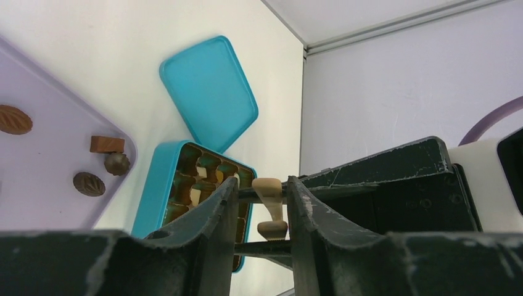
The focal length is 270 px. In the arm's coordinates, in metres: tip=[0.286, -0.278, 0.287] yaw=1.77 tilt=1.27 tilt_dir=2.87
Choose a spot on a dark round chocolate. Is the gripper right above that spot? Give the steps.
Dark round chocolate: at (87, 183)
Going straight down, the gripper lands at: (262, 182)
Error right in the picture ≈ 0.013 m (measured parallel to the ground, though from here the point appears left of the landing spot)
Error up in the picture ≈ 0.002 m
Picture right, in the arm's axes = (cos(yaw), sin(yaw)) = (cos(1.77), sin(1.77)) = (-0.198, 0.980)
Picture up, in the arm's axes = (-sin(yaw), cos(yaw)) = (-0.980, -0.198)
Move = error right · picture right + error up · picture up = 0.013 · (-0.198, 0.980) + 0.002 · (-0.980, -0.198) = (-0.005, 0.012) m
Target = tip + move = (0.286, -0.278) + (-0.005, 0.012) = (0.281, -0.266) m
Distance to move = √((-0.005)² + 0.012²) = 0.013 m
Lined up (within 0.02 m)? 0.013 < 0.02, so yes
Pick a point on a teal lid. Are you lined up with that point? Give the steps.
Teal lid: at (202, 76)
Going straight down, the gripper lands at: (262, 182)
Error right in the picture ≈ 0.187 m (measured parallel to the ground, though from here the point appears left of the landing spot)
Error up in the picture ≈ 0.192 m
Picture right, in the arm's axes = (cos(yaw), sin(yaw)) = (cos(1.77), sin(1.77)) = (-0.198, 0.980)
Picture up, in the arm's axes = (-sin(yaw), cos(yaw)) = (-0.980, -0.198)
Move = error right · picture right + error up · picture up = 0.187 · (-0.198, 0.980) + 0.192 · (-0.980, -0.198) = (-0.225, 0.145) m
Target = tip + move = (0.286, -0.278) + (-0.225, 0.145) = (0.061, -0.133) m
Distance to move = √((-0.225)² + 0.145²) = 0.268 m
Lined up (within 0.02 m)? 0.268 ≥ 0.02, so no
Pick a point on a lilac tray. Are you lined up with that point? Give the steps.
Lilac tray: at (46, 154)
Going straight down, the gripper lands at: (262, 182)
Error right in the picture ≈ -0.025 m
Error up in the picture ≈ 0.034 m
Picture right, in the arm's axes = (cos(yaw), sin(yaw)) = (cos(1.77), sin(1.77)) = (-0.198, 0.980)
Picture up, in the arm's axes = (-sin(yaw), cos(yaw)) = (-0.980, -0.198)
Move = error right · picture right + error up · picture up = -0.025 · (-0.198, 0.980) + 0.034 · (-0.980, -0.198) = (-0.028, -0.031) m
Target = tip + move = (0.286, -0.278) + (-0.028, -0.031) = (0.258, -0.309) m
Distance to move = √((-0.028)² + (-0.031)²) = 0.042 m
Lined up (within 0.02 m)? 0.042 ≥ 0.02, so no
